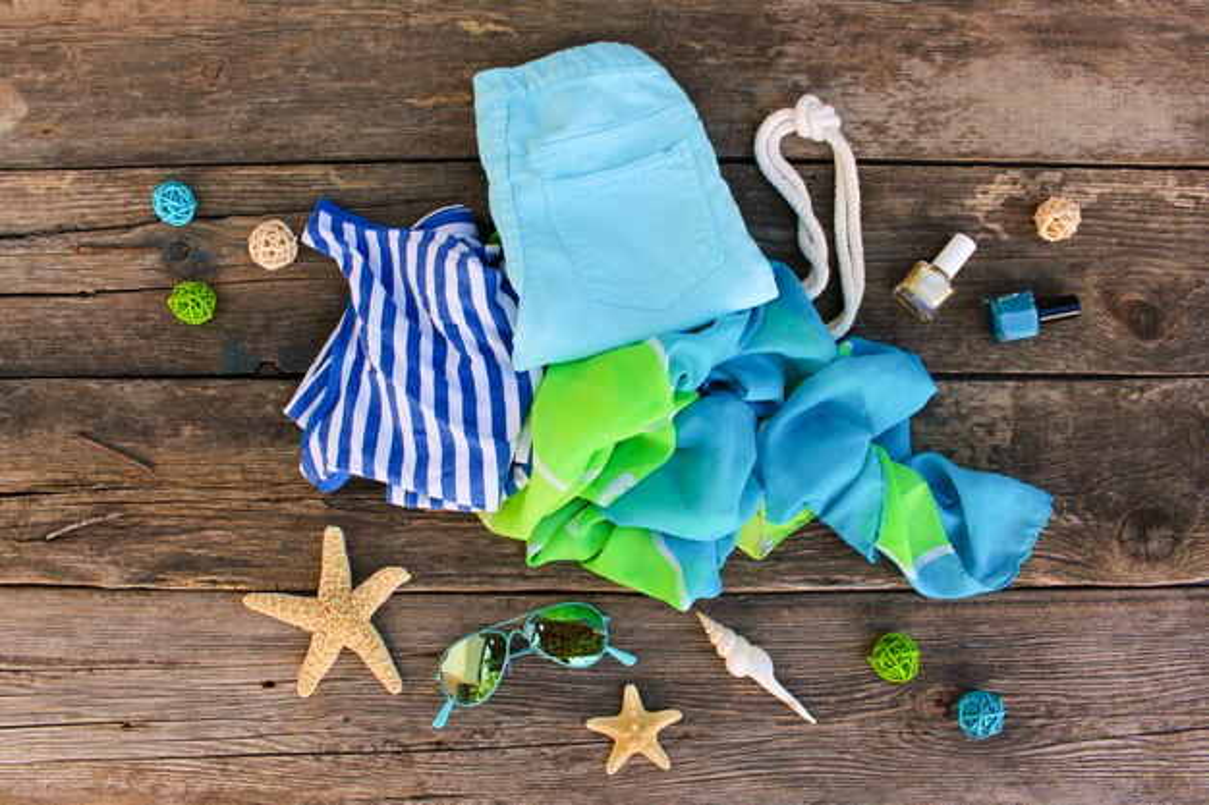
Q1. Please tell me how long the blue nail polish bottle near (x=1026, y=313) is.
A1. 70 millimetres.

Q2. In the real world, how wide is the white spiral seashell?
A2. 27 millimetres.

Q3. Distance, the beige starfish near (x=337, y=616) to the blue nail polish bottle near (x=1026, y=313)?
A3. 560 millimetres.

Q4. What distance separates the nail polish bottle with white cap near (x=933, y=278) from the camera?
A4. 935 millimetres.

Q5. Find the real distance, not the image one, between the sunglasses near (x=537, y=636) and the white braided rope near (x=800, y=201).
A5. 380 millimetres.

